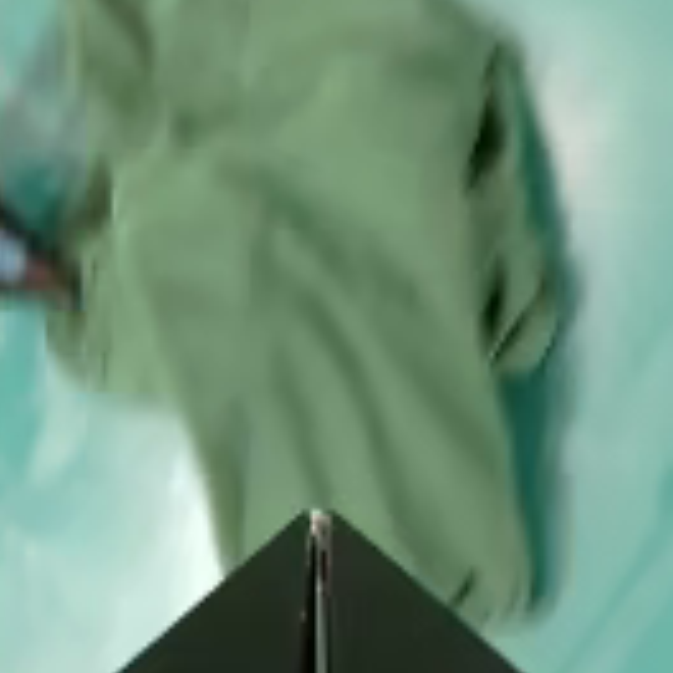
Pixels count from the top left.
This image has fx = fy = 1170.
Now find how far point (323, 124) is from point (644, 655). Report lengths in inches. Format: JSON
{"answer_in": 10.2}
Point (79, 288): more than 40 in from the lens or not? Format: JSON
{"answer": false}
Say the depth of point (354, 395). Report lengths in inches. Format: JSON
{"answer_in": 19.4}
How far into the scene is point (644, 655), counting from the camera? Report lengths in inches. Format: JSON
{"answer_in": 18.9}
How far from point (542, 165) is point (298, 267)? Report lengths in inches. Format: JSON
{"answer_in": 4.4}
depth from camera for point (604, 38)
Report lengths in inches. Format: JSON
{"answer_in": 19.4}
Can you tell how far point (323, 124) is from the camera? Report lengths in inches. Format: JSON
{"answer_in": 20.1}
